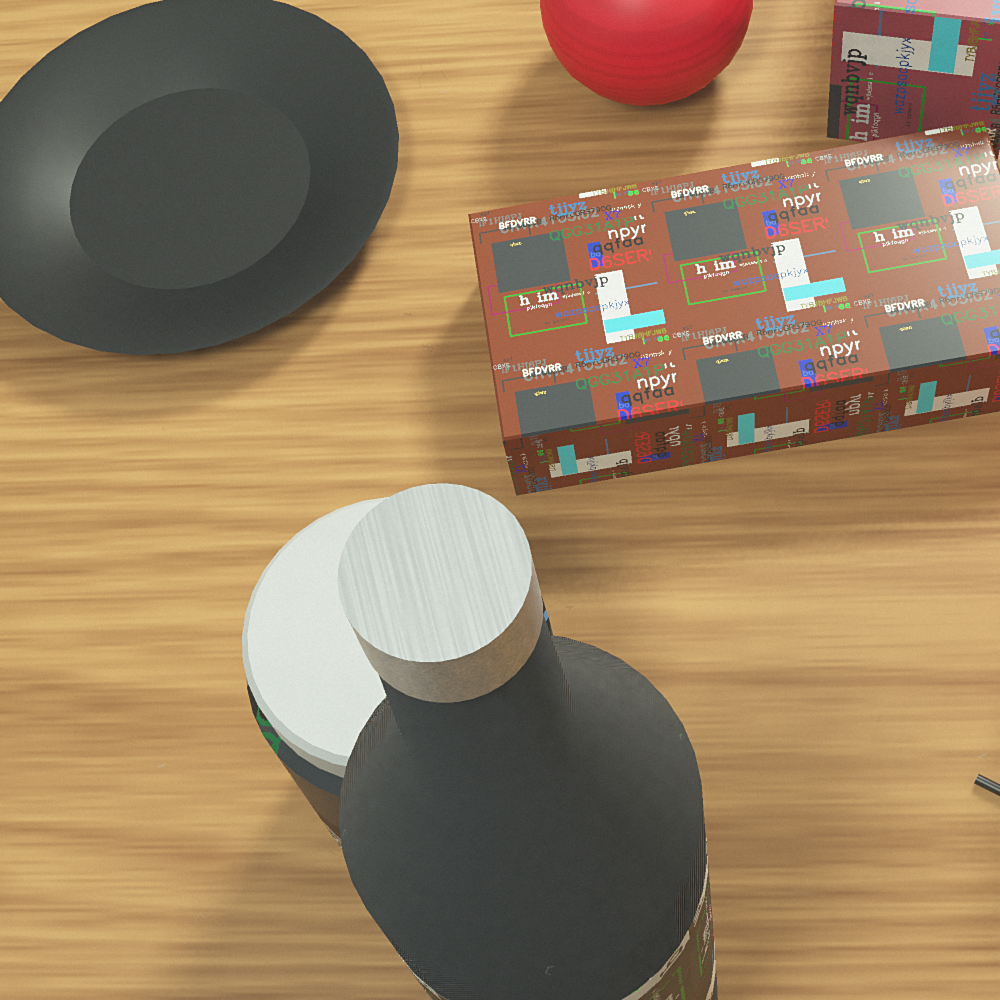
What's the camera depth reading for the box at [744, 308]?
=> 60.2 centimetres
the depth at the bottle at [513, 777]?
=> 32.4 centimetres
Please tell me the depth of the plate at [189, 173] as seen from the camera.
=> 70.1 centimetres
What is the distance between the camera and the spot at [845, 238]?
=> 60.9 centimetres
